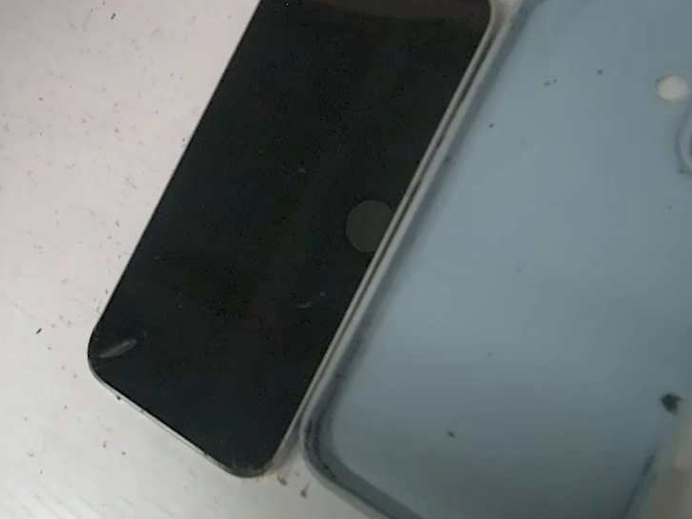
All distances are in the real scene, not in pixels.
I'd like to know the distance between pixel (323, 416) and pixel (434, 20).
11.1 centimeters.
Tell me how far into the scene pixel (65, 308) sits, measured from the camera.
20.5 centimeters.
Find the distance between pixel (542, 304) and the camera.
18.4 centimeters.
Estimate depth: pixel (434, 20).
20.2 centimeters.
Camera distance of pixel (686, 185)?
18.7 centimeters.
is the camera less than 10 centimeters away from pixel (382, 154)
No.
